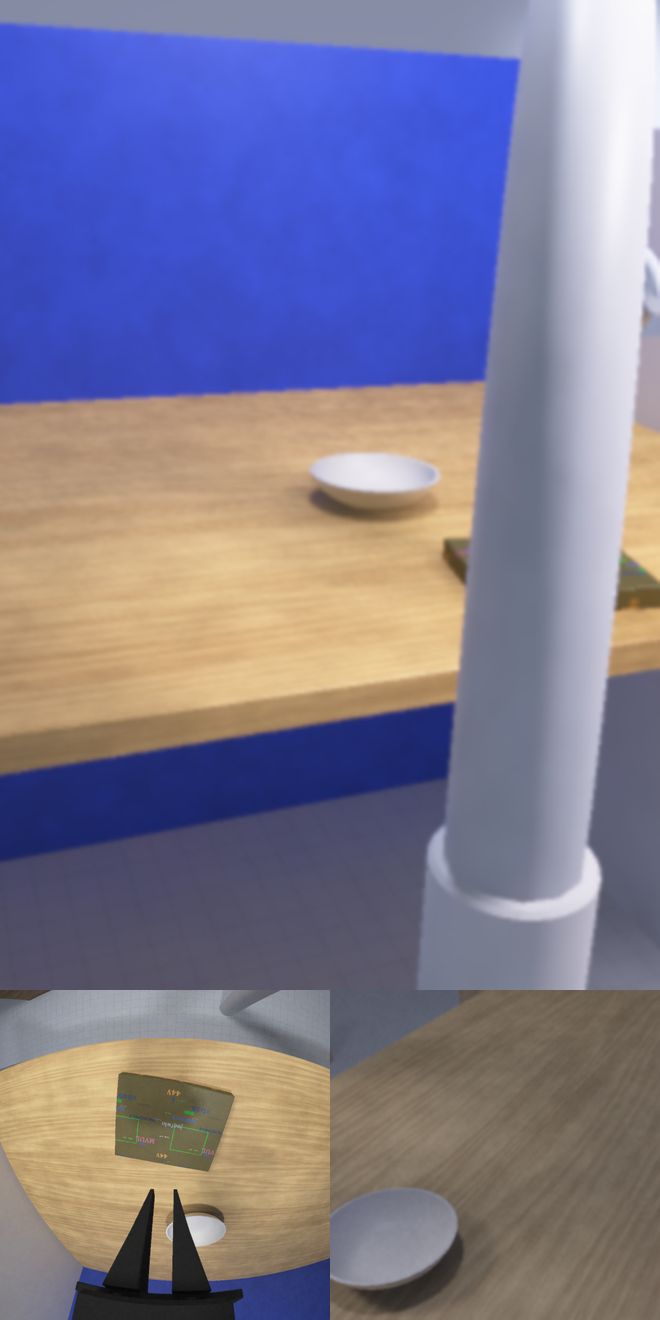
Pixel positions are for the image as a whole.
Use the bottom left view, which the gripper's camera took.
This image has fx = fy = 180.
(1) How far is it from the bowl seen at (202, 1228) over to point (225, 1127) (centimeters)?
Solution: 27.3
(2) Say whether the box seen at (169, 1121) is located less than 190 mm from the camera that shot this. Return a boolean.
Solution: false
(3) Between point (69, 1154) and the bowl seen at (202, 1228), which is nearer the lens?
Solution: point (69, 1154)
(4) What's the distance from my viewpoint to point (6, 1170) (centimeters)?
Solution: 36.1
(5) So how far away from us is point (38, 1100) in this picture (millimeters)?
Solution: 268
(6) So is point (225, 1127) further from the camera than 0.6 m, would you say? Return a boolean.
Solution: false
